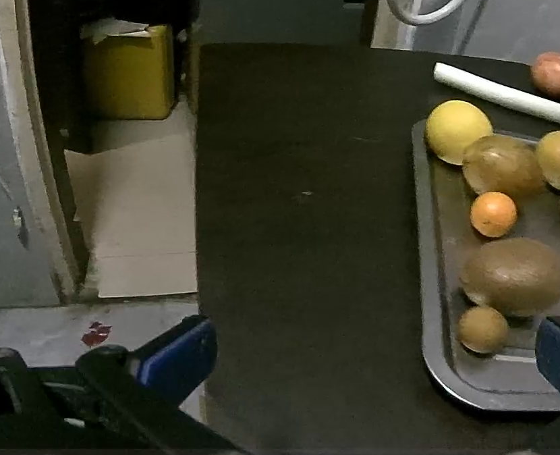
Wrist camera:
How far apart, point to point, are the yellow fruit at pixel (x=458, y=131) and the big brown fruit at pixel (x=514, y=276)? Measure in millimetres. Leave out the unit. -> 168
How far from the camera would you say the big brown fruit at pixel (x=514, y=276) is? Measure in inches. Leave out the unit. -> 10.8
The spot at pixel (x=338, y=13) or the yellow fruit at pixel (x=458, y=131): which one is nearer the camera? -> yellow fruit at pixel (x=458, y=131)
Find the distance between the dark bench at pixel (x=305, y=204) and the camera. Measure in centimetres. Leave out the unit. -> 38.2
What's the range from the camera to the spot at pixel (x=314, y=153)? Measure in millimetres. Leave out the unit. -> 434
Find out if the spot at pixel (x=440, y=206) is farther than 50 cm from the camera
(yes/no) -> No
